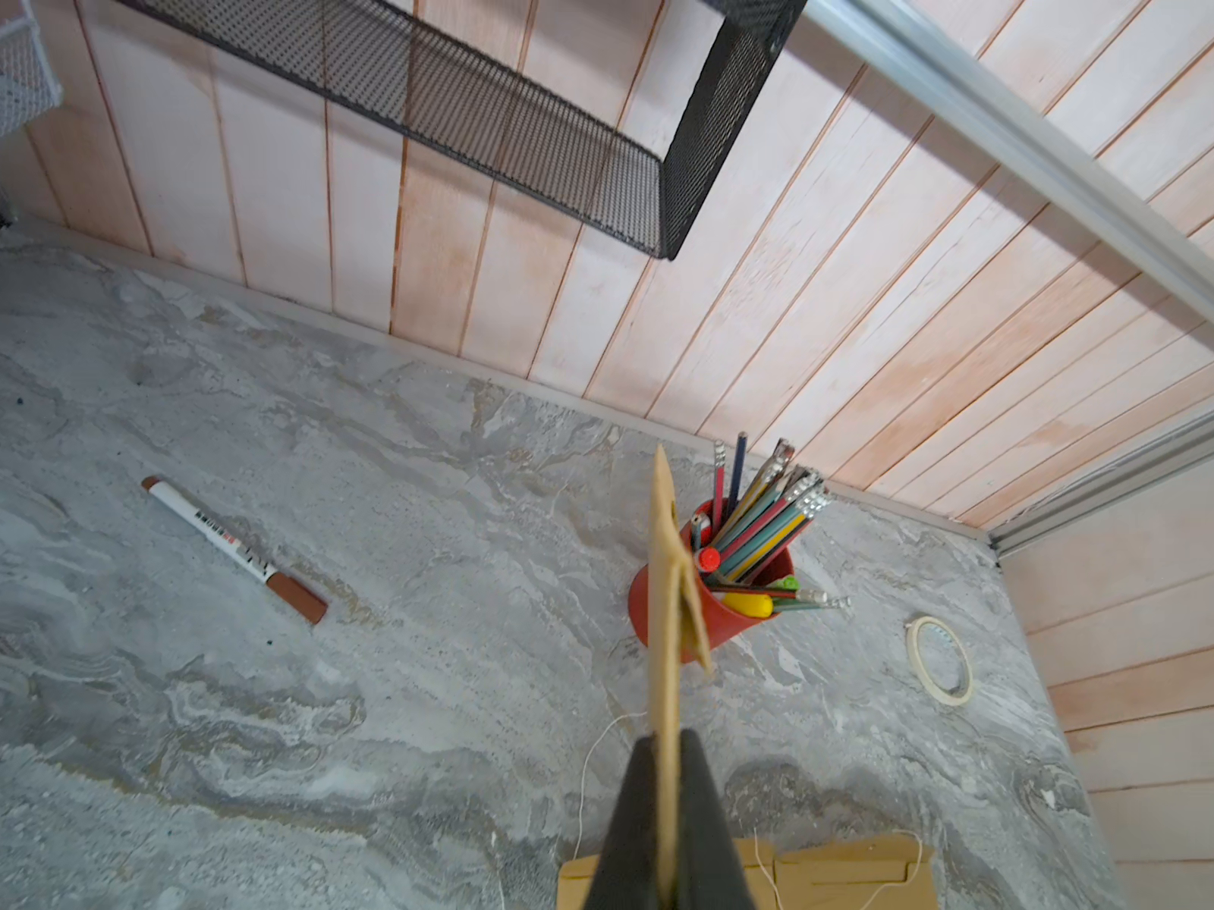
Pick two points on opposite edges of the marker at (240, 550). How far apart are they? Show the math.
Actual size ≈ 14.0 cm
Edges: (148, 477), (322, 616)
Size in the image = √((322 - 148)² + (616 - 477)²) = 223 px
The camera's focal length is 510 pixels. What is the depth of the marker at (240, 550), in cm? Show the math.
Depth = focal length × actual size / size in the image = 510 × 14.0 / 223 = 32.0 cm
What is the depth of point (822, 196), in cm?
41.9
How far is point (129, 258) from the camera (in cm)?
40.6
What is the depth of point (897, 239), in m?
0.449
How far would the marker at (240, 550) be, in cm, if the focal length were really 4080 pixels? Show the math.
Depth = focal length × actual size / size in the image = 4080 × 14.0 / 223 = 256.1 cm
